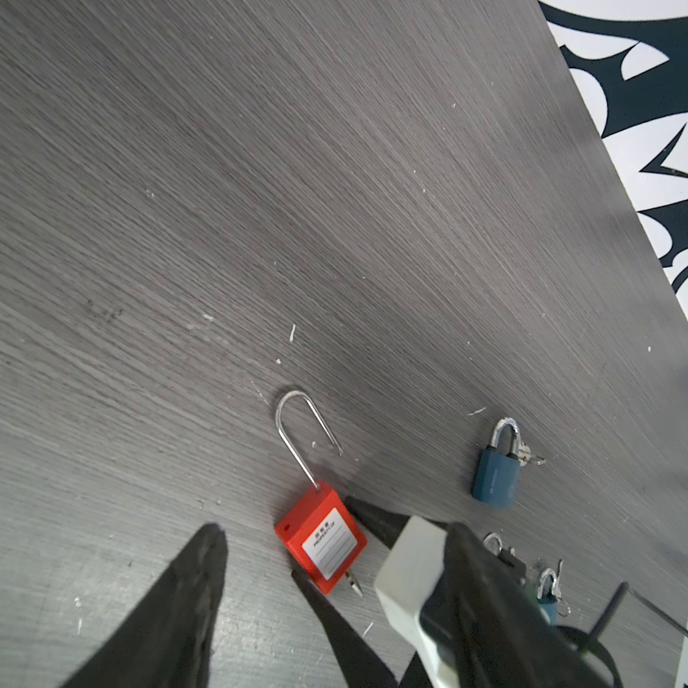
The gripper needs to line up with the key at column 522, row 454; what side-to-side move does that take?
The left/right displacement of the key at column 522, row 454 relative to the tool tip is 18.6 cm right.
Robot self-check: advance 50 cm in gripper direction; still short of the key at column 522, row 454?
No.
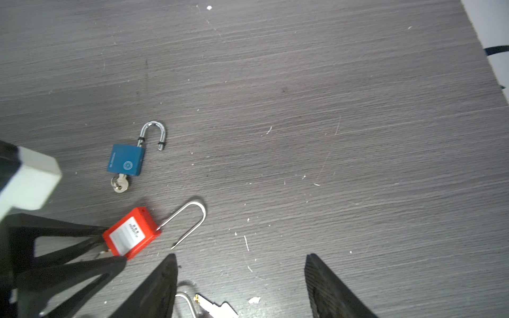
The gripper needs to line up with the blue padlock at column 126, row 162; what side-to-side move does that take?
The left/right displacement of the blue padlock at column 126, row 162 relative to the tool tip is 14.2 cm left.
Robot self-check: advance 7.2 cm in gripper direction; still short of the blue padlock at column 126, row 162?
Yes.
